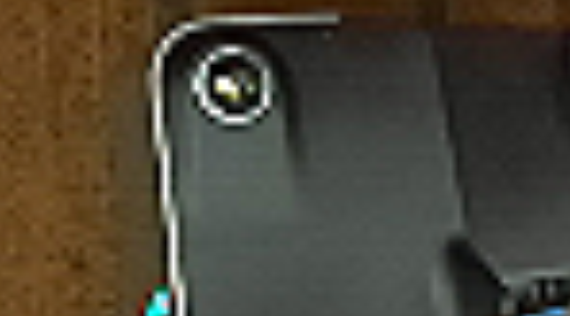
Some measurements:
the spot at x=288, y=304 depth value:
49.2cm
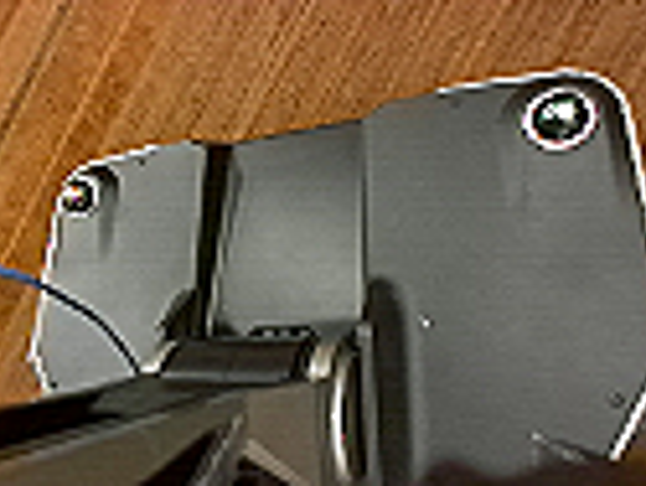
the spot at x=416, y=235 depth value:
42.2cm
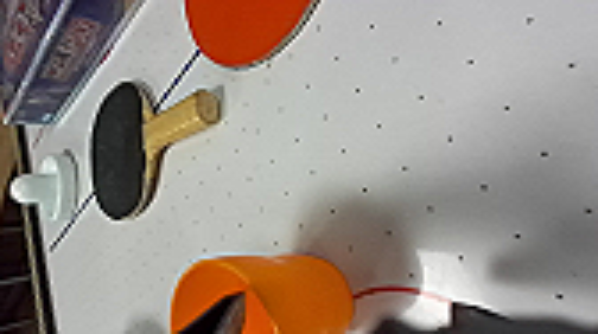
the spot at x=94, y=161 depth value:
40.1cm
